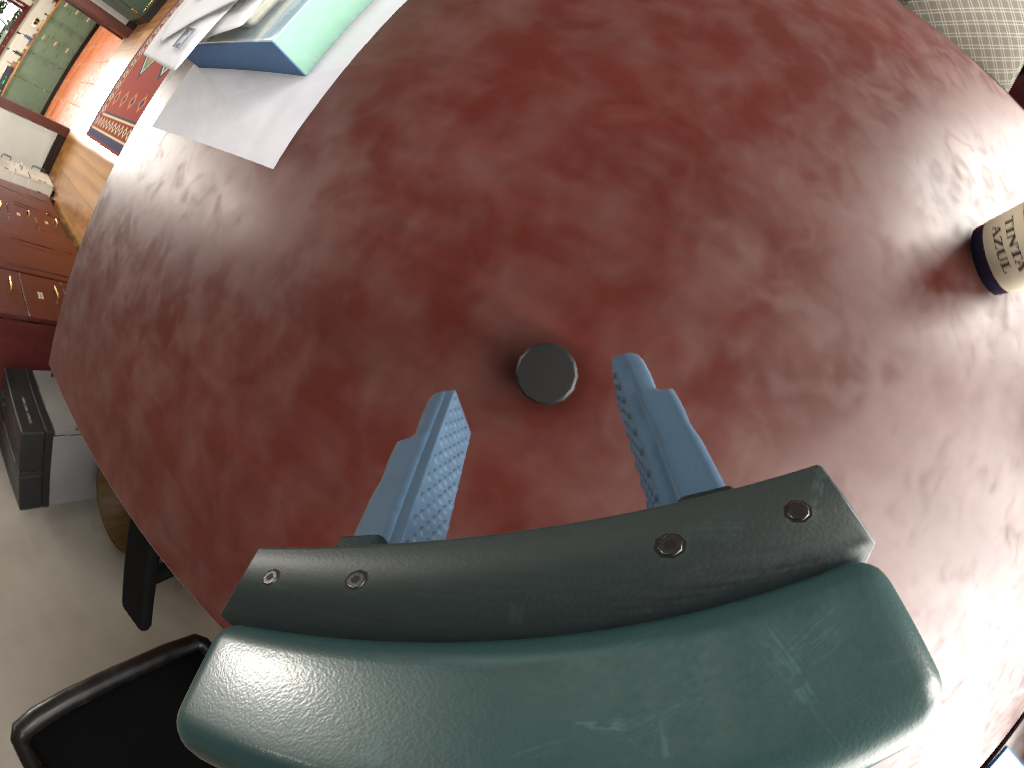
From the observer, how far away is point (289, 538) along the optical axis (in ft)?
0.79

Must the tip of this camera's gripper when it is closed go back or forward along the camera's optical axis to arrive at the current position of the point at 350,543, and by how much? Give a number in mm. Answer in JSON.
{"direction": "back", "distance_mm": 68}

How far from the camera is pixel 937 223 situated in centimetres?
17.0

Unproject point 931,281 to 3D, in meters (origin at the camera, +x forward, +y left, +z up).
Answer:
(0.173, -0.273, 0.067)

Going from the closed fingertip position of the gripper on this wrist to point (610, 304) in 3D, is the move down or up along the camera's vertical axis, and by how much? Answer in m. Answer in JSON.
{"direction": "up", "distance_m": 0.046}

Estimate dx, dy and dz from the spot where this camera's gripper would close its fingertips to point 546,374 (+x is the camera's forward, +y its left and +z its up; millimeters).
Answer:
(47, -7, 9)

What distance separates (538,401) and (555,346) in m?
0.03

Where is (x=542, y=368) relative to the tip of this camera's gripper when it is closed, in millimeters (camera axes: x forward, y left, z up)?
(48, -5, 12)

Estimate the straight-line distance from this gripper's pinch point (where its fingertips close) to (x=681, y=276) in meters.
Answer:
0.11

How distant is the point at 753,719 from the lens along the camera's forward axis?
0.094 ft

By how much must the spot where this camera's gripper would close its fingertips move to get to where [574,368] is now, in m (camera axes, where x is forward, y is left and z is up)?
(0.045, -0.020, 0.012)

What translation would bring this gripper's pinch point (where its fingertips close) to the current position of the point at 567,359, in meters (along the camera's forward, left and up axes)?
(0.046, -0.017, 0.016)

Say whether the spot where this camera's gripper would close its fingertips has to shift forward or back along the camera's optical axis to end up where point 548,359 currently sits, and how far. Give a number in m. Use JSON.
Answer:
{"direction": "forward", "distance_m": 0.047}

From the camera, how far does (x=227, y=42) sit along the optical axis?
221 mm

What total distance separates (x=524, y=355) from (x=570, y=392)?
0.092 ft

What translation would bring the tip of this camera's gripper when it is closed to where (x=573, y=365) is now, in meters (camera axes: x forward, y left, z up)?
(0.045, -0.020, 0.013)

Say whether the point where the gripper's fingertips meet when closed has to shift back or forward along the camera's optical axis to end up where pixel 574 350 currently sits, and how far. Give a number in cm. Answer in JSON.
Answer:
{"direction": "forward", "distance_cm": 6.1}

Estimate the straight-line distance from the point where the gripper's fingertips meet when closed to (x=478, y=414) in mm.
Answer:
75

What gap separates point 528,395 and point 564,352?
2.7cm

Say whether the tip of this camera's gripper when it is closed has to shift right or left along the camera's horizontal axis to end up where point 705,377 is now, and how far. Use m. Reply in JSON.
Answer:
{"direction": "right", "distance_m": 0.090}
